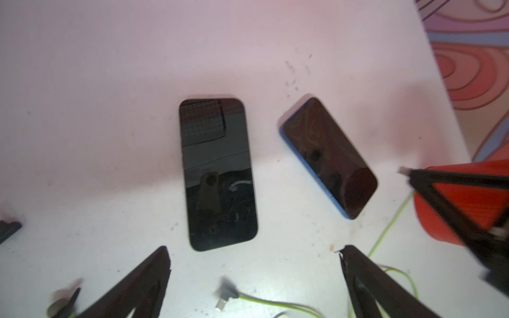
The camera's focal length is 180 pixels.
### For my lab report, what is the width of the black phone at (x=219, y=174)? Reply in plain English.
I'd say 7.2 centimetres.

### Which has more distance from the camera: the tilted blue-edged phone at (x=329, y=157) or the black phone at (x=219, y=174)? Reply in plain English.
Looks like the tilted blue-edged phone.

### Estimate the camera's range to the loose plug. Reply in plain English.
I'd estimate 18.1 centimetres.

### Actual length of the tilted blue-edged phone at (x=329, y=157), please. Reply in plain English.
Somewhere around 14.9 centimetres.

